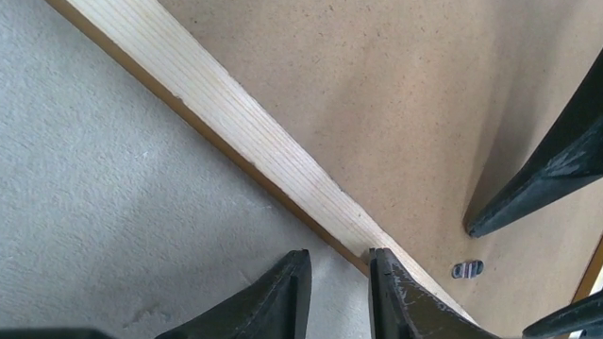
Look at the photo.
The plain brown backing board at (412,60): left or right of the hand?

right

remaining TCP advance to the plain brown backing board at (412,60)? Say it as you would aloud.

six centimetres

